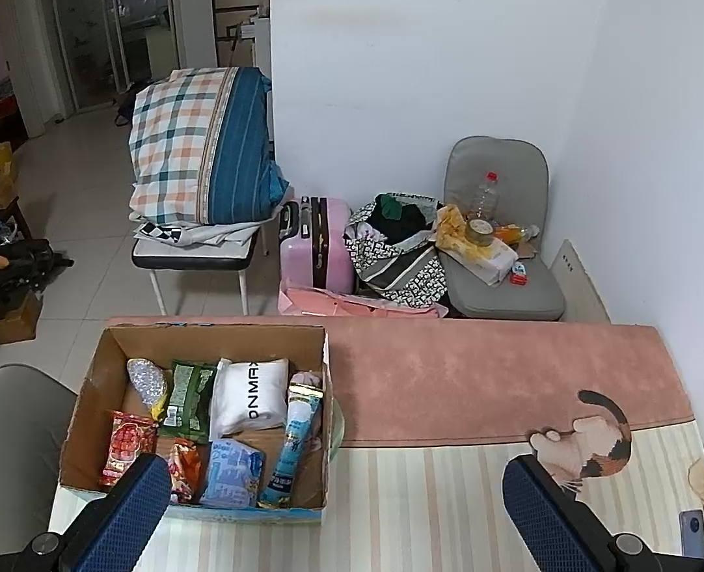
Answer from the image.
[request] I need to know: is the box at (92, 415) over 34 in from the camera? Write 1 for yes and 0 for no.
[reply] 0
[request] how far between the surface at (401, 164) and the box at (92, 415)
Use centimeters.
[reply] 118.9 cm
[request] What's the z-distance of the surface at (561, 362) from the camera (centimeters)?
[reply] 67.1 cm
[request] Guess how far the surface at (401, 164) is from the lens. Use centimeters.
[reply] 133.4 cm
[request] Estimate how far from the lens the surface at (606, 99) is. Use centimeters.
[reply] 94.9 cm
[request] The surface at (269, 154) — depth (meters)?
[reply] 1.301 m
